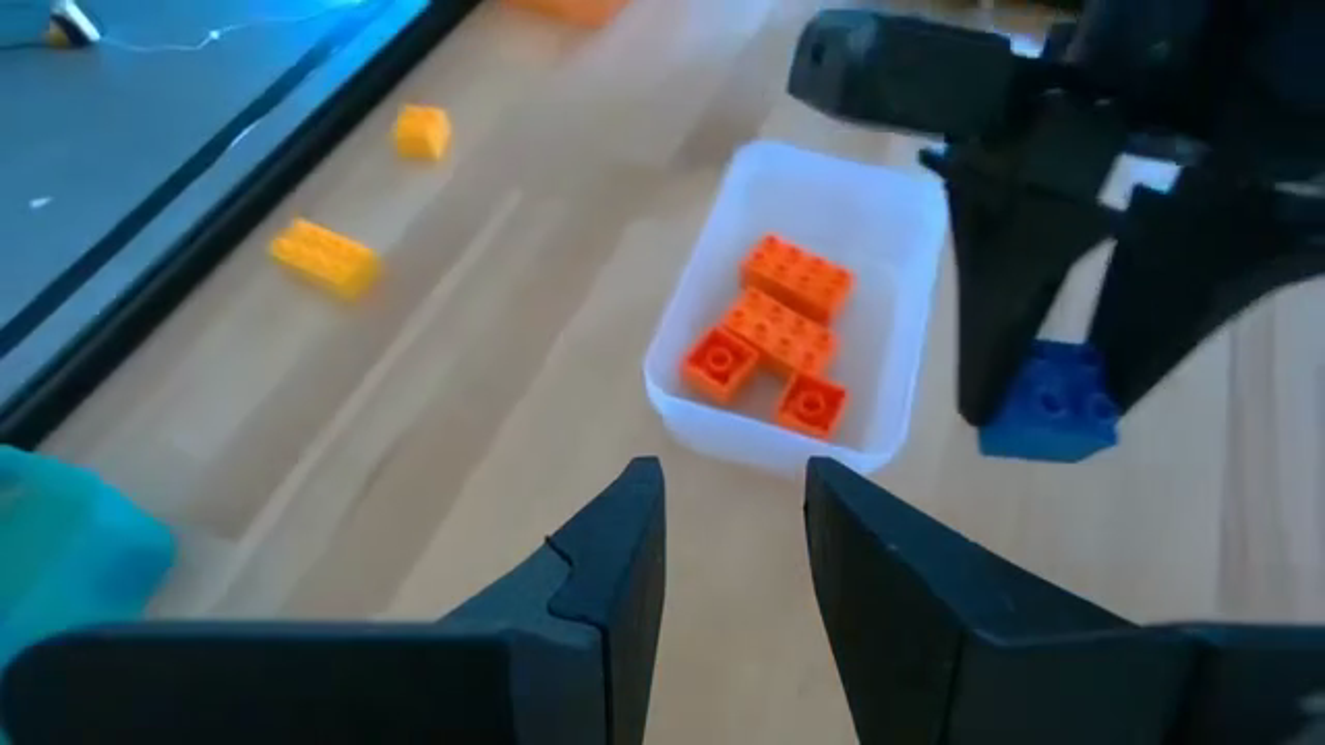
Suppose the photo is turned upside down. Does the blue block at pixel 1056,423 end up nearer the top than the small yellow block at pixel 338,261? Yes
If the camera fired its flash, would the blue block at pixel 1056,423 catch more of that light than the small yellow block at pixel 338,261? Yes
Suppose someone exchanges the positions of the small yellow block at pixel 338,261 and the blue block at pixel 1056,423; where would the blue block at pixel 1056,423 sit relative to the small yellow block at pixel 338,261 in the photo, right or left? Left
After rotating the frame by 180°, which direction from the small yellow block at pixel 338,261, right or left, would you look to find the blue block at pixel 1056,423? Left
